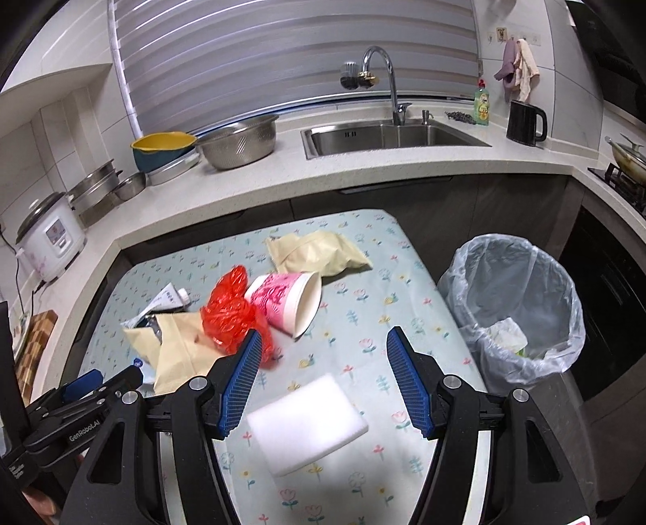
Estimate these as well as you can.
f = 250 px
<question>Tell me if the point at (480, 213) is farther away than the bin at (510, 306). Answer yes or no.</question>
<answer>Yes.</answer>
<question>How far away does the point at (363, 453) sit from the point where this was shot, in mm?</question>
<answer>191 mm, roughly.</answer>
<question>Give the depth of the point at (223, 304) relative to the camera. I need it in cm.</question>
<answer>It's about 27 cm away.</answer>
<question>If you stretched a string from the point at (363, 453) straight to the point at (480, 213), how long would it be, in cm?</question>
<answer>I'd say 70 cm.</answer>
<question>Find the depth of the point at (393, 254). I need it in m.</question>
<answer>It's about 0.38 m away.</answer>
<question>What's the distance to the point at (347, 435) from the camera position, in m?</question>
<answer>That's 0.19 m.</answer>
